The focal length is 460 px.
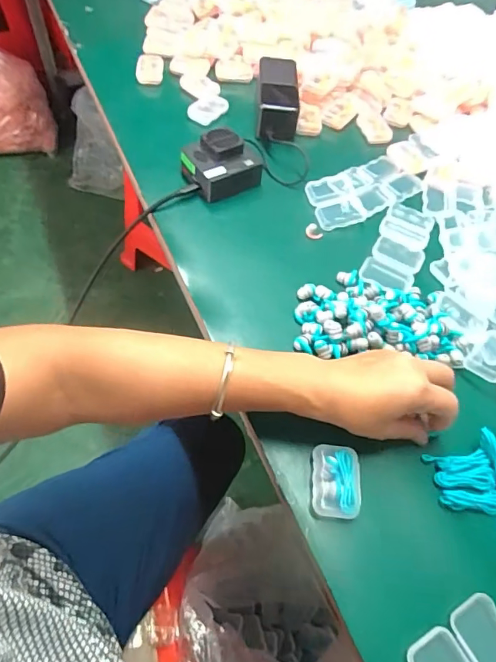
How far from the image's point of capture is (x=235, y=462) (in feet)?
2.12

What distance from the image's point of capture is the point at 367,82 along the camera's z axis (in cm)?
69.1

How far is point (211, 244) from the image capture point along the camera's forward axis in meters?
0.51

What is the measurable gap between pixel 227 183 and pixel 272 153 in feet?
0.35

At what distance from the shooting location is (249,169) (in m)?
0.55

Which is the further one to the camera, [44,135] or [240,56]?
[44,135]

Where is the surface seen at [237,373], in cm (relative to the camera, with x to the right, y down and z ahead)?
(-0.8, 3.2, 34.6)

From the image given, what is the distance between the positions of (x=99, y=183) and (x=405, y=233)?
138.2 centimetres

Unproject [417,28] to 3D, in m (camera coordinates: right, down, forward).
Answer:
(0.273, -0.487, 0.740)

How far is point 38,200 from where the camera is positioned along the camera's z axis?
64.40 inches

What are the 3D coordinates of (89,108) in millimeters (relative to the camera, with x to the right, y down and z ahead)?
(-563, -788, 1626)

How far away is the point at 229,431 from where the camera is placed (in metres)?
0.66

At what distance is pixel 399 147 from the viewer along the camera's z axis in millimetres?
624

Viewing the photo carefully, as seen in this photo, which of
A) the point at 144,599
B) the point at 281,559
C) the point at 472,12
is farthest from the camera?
the point at 472,12

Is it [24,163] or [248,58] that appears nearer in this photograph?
[248,58]

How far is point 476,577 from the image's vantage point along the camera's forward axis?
1.155 feet

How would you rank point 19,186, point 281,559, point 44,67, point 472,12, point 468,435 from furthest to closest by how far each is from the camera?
point 44,67 > point 19,186 > point 472,12 > point 281,559 > point 468,435

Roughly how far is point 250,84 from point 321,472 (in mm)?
595

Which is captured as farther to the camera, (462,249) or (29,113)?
(29,113)

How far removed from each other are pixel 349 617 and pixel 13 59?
7.216 feet

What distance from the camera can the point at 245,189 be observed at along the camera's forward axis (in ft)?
1.84

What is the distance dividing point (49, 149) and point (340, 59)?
4.538 feet

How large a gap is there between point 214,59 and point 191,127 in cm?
15.4
